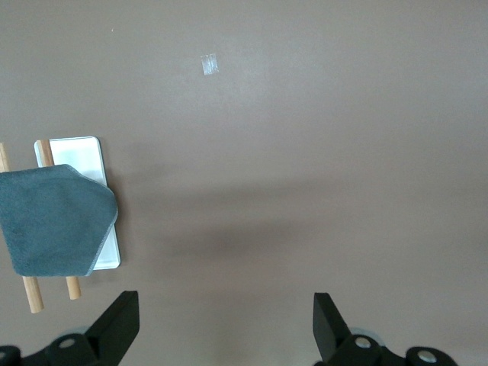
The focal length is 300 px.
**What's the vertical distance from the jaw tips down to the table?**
Around 0.367 m

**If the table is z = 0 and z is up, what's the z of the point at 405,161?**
Around 0.000 m

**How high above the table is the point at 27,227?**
Around 0.132 m

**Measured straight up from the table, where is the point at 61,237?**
Around 0.111 m

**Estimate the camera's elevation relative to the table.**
Around 0.516 m

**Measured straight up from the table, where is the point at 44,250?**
Around 0.127 m

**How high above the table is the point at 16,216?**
Around 0.137 m

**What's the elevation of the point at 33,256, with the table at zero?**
Around 0.134 m

